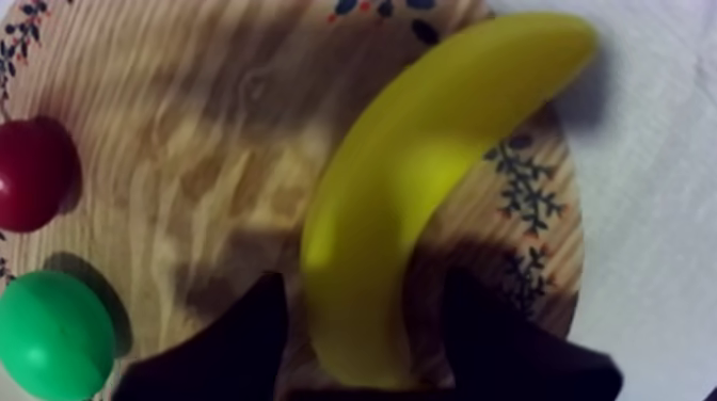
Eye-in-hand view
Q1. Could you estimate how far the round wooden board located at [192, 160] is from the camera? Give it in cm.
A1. Its depth is about 15.5 centimetres.

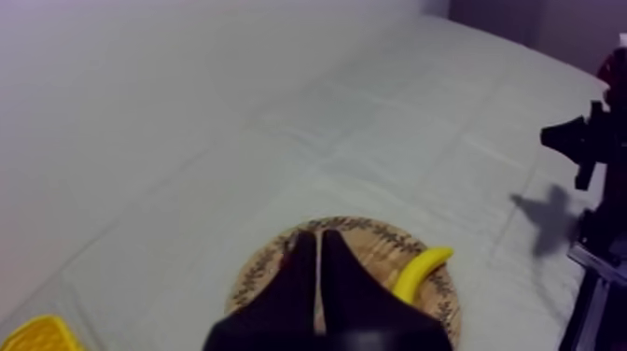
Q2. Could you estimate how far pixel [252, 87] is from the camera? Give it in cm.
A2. Its depth is about 78.4 centimetres.

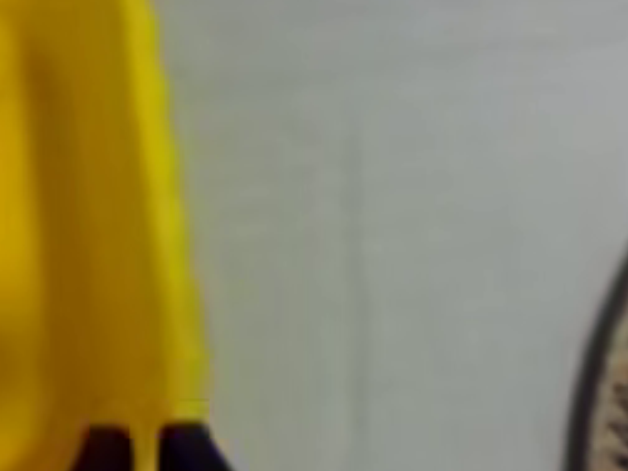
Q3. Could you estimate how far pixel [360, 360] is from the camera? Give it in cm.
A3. Its depth is about 35.0 centimetres.

